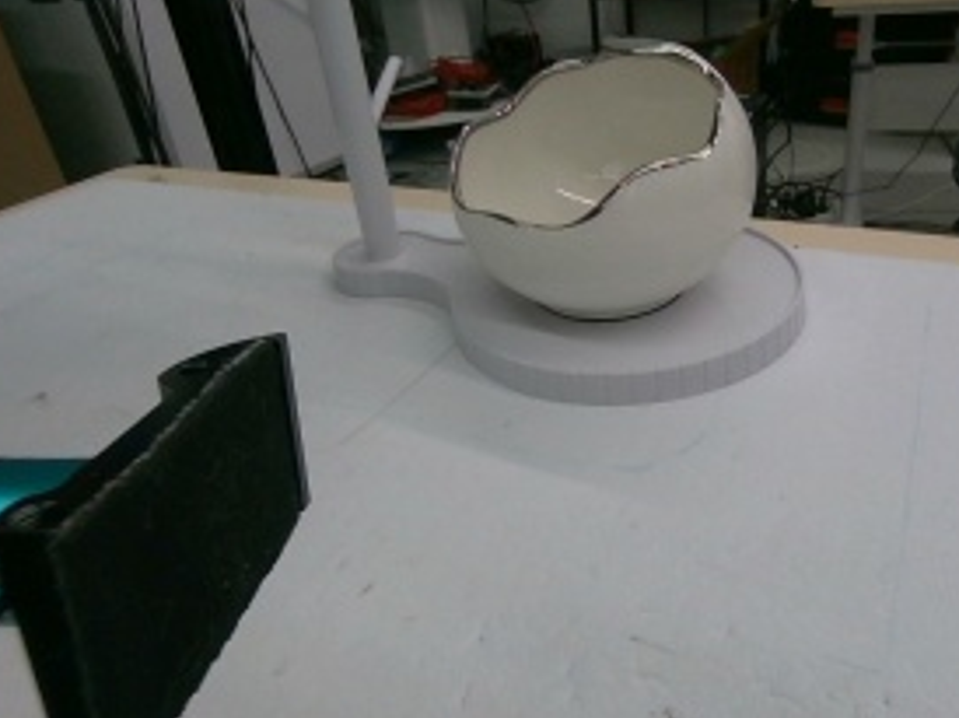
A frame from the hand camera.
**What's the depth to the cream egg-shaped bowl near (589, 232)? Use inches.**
11.2

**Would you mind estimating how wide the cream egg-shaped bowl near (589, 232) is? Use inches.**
4.8

